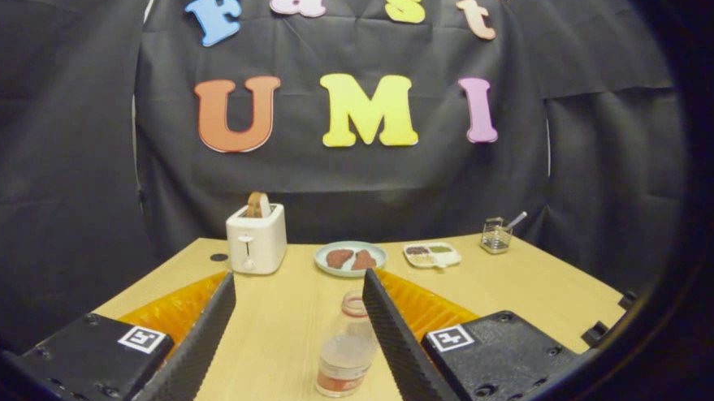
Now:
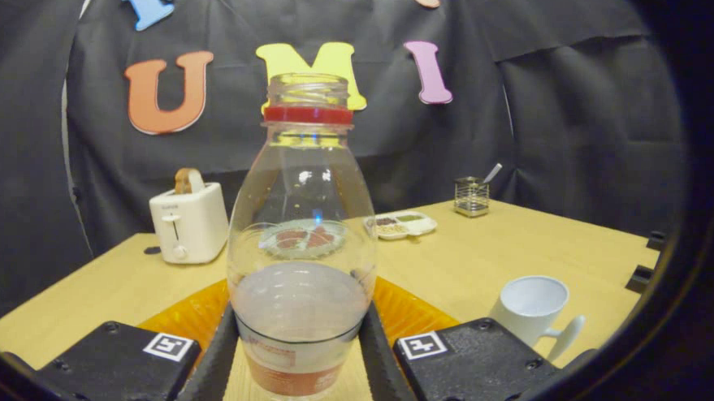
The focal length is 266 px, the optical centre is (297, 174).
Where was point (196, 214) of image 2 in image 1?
[266, 236]
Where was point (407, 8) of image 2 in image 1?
[464, 40]
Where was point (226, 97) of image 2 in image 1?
[291, 123]
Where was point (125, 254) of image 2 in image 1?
[193, 259]
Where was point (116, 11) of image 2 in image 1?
[180, 22]
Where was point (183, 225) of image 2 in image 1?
[255, 244]
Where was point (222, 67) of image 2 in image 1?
[287, 94]
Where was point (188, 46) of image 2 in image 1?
[256, 69]
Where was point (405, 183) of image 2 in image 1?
[443, 217]
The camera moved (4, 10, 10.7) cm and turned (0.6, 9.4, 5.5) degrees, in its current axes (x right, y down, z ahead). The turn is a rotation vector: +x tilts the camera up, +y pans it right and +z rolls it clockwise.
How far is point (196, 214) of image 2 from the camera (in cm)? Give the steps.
In image 1: (266, 236)
Lens distortion: too large to triangulate
Depth by eye ≈ 48.8 cm
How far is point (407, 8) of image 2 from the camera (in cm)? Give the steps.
In image 1: (464, 40)
Lens distortion: too large to triangulate
Depth by eye ≈ 88.6 cm
